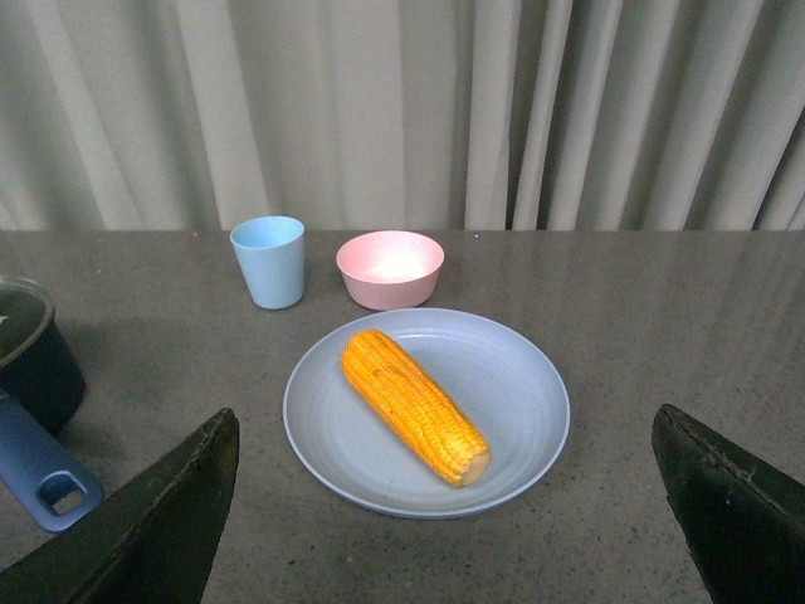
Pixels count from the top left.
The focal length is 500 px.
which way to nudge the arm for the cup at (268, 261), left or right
left
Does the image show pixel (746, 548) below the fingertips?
Yes.
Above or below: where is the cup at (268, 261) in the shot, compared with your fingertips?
In the shot, the cup at (268, 261) is above the fingertips.
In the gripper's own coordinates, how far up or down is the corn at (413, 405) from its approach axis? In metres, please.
You'd move 0.175 m down.
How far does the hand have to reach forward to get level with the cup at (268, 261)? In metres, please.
Approx. 0.384 m.
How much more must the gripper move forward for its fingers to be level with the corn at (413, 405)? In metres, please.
0.205 m ahead.
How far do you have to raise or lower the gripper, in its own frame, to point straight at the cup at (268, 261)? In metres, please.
Shift 0.142 m down.
